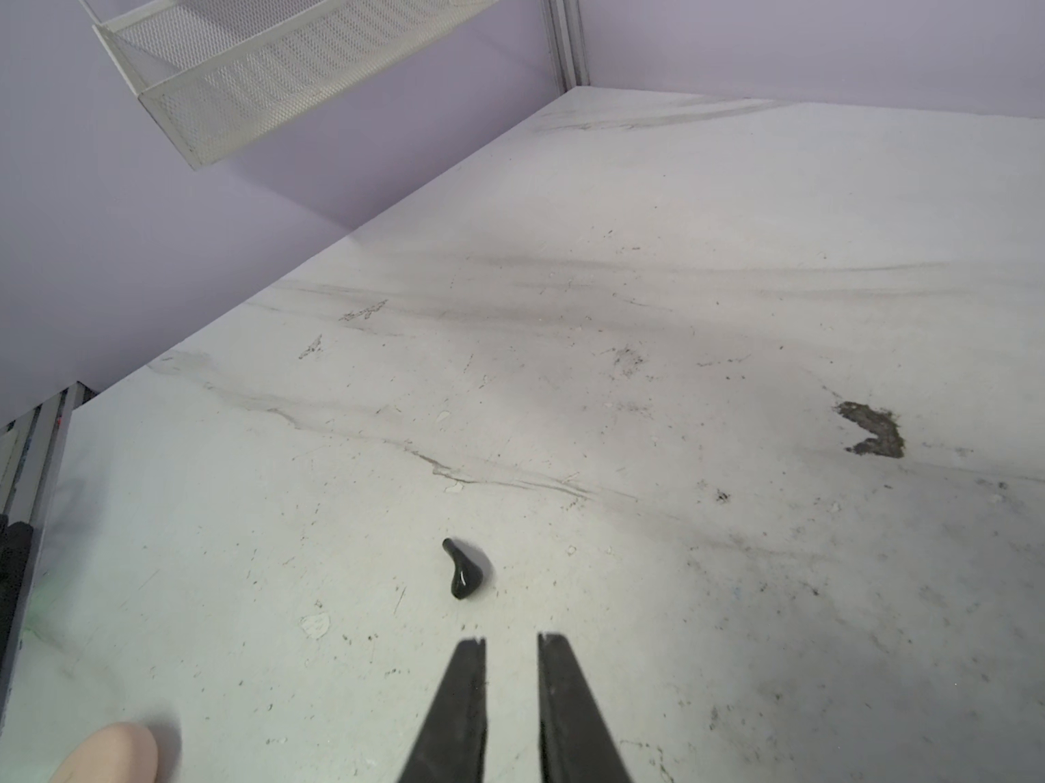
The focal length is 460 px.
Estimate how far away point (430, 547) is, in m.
0.241
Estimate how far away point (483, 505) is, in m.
0.248
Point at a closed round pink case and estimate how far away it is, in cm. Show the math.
Location: (98, 770)
Edge pixels: (56, 771), (159, 771)
Apparent span = 159 − 56 = 103 px
Physical span ≈ 4.4 cm
Distance from the camera = focal length × physical span / apparent span = 460 × 4.4 / 103 = 19.7 cm
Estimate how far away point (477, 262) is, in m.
0.412
